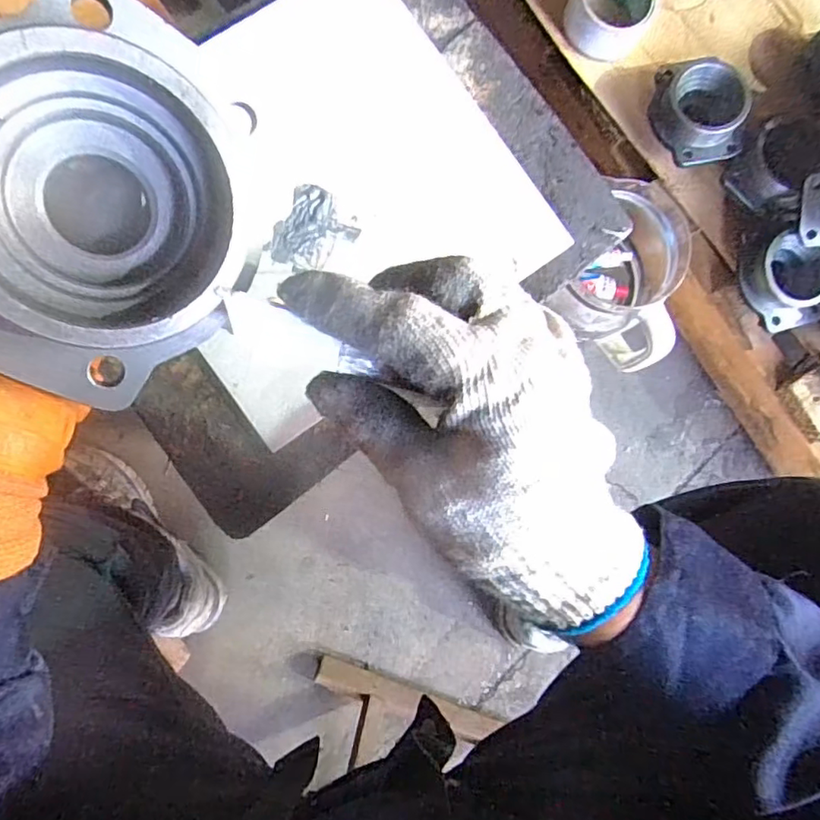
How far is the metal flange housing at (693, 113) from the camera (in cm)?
65.1
